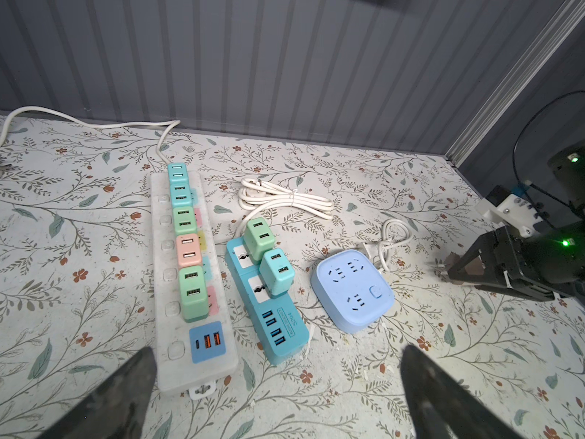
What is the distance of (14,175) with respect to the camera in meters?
0.36

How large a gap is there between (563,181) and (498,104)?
0.53m

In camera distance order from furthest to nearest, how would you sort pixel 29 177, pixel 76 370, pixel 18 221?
pixel 29 177, pixel 18 221, pixel 76 370

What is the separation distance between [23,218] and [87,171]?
11.3cm

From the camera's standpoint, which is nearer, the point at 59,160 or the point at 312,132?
the point at 59,160

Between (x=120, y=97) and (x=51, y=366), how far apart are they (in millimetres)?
479

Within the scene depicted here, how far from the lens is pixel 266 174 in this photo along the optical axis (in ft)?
1.67

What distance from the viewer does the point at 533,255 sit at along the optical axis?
0.32m

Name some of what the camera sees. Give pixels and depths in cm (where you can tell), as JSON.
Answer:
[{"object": "long white power strip", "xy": [173, 266]}, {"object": "teal power strip", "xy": [268, 315], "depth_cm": 29.6}]

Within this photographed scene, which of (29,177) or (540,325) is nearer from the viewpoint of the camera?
(29,177)

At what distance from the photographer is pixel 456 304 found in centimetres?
41.7

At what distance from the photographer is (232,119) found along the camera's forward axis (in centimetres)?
58.7

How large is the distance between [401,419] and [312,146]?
20.21 inches

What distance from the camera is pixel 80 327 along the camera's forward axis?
260 millimetres

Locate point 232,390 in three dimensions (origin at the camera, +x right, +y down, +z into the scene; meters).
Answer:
(-0.066, 0.173, 0.262)

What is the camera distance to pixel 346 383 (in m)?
0.30

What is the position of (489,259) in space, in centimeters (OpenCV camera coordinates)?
(25.8, 4.9, 34.1)

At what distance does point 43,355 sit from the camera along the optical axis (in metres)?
0.24
